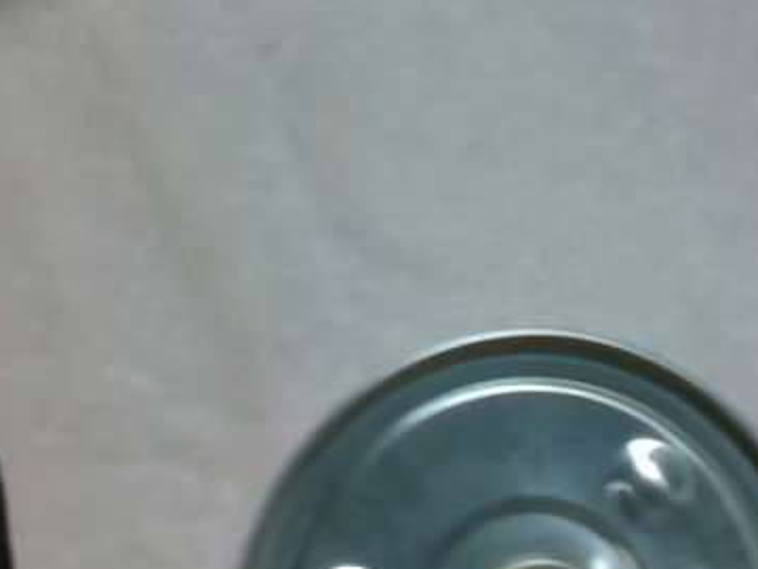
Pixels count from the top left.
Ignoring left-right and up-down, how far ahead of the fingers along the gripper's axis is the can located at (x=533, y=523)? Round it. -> 2 centimeters
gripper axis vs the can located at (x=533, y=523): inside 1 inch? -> Yes
